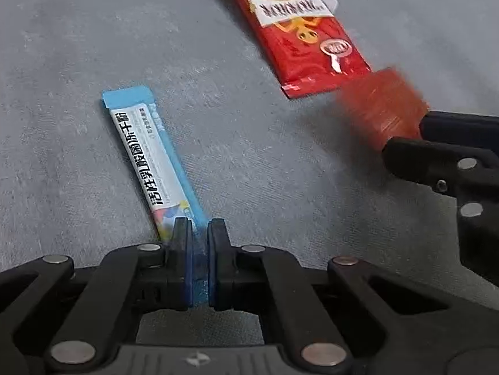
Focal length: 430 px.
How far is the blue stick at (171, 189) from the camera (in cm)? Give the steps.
Actual size ≈ 2.0 cm
Edges: (147, 200), (189, 182)
Size in pixels = √((189 − 147)² + (200 − 182)²) = 46 px
Distance from the camera = focal length × actual size ÷ size in pixels = 430 × 2.0 ÷ 46 = 18.7 cm
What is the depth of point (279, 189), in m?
0.189
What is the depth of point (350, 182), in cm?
19.4
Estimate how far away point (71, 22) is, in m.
0.250
